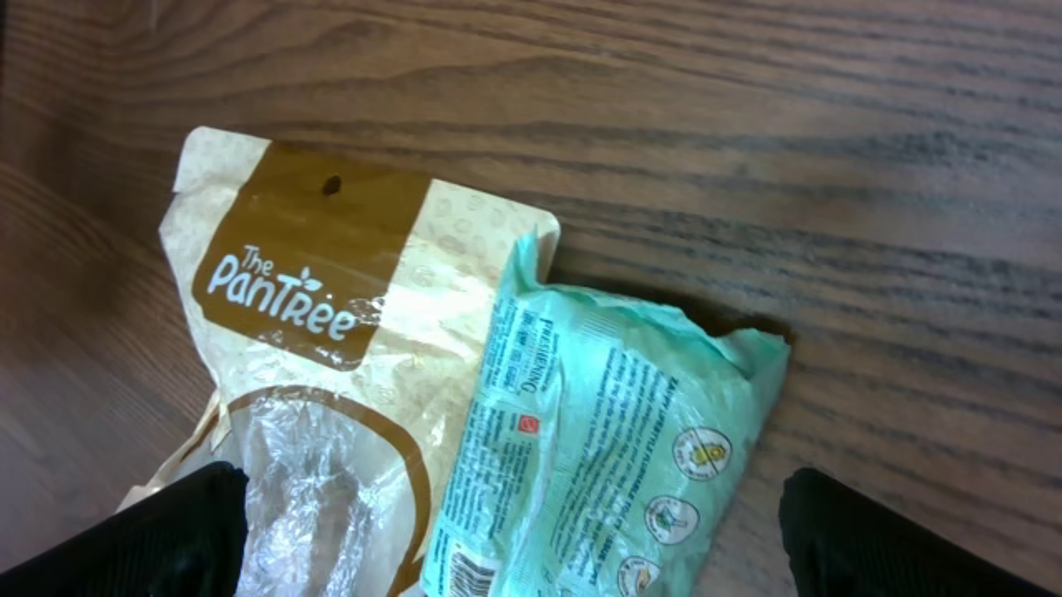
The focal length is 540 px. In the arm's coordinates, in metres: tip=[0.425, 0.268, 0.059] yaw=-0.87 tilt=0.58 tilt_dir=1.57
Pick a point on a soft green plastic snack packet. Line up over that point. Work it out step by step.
Soft green plastic snack packet: pixel (624, 400)
Where the gripper would land: (602, 429)
Offset right in the picture ≈ 0.007 m
Offset up in the picture ≈ 0.008 m
Picture right, in the arm's axes = (cos(yaw), sin(yaw)) = (cos(-0.87), sin(-0.87)) = (0.645, -0.764)
Picture up, in the arm's axes = (-sin(yaw), cos(yaw)) = (0.764, 0.645)
Move = offset right · picture right + offset up · picture up = 0.007 · (0.645, -0.764) + 0.008 · (0.764, 0.645) = (0.011, 0.000) m
Target = tip + move = (0.425, 0.268) + (0.011, 0.000) = (0.436, 0.268) m
Length of the move = √(0.011² + 0.000²) = 0.011 m
Lined up before moving (within 0.02 m)? 0.011 < 0.02, so yes
